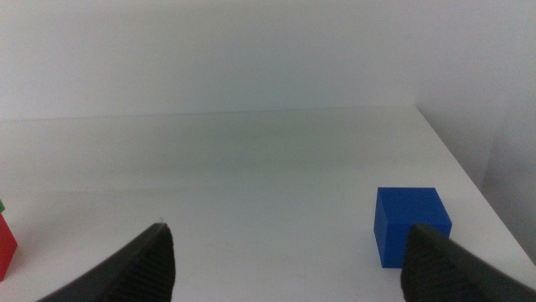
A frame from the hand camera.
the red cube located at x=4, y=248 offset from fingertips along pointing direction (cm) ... 20
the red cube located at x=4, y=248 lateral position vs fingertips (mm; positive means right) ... -255
